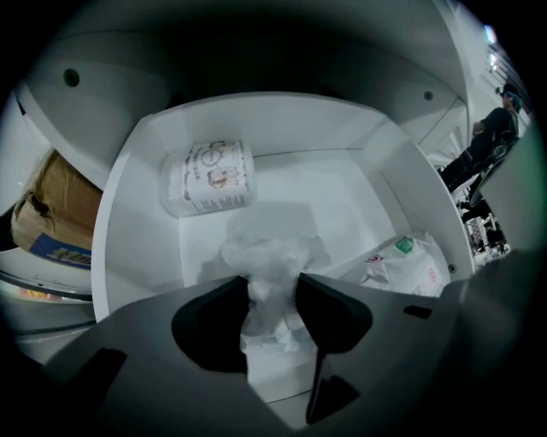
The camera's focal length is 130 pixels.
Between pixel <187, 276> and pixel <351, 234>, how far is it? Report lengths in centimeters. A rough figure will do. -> Looks like 18 cm.
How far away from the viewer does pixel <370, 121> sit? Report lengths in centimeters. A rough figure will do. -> Roughly 14 cm from the viewpoint.
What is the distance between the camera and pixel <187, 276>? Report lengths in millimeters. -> Roughly 108 mm from the viewpoint.
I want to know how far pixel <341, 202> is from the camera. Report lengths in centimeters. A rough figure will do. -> I'd estimate 14 cm.
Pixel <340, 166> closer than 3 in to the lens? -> nope
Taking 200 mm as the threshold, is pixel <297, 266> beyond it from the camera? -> nope
